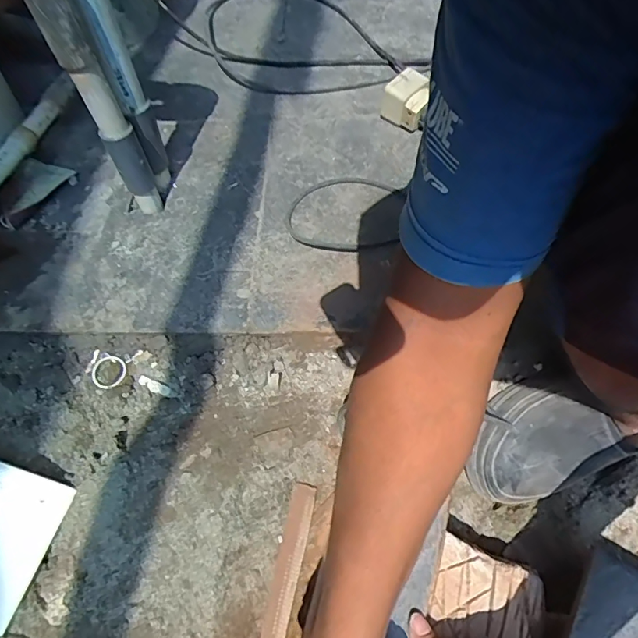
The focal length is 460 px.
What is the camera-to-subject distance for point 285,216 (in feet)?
2.089

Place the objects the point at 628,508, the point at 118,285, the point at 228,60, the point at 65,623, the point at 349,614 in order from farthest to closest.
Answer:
1. the point at 228,60
2. the point at 118,285
3. the point at 628,508
4. the point at 65,623
5. the point at 349,614

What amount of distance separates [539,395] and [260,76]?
2.275 ft

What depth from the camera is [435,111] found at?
22.9cm

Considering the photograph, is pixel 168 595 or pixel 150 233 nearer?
pixel 168 595

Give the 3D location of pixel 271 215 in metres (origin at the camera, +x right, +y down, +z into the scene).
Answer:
(-0.066, -0.145, 0.643)

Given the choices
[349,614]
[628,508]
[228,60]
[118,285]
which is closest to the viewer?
[349,614]

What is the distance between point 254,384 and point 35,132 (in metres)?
0.526

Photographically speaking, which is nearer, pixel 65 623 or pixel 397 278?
pixel 65 623

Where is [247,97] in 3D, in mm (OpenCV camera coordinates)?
(-123, -381, 790)

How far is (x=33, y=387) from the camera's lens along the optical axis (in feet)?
1.906

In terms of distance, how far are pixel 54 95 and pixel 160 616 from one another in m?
0.797

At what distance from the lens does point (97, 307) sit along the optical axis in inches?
22.89

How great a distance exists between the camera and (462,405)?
0.277 meters

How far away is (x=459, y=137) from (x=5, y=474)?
0.525m

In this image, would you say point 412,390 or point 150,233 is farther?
point 150,233

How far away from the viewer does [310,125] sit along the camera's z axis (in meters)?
0.747

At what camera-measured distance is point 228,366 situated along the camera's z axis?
1.928ft

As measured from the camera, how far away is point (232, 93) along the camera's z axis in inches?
31.44

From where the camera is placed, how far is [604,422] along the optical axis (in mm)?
461

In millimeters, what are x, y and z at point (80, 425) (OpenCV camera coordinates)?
(-286, 128, 552)

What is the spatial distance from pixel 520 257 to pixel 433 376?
0.273 feet

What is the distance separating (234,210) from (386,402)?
0.459 meters
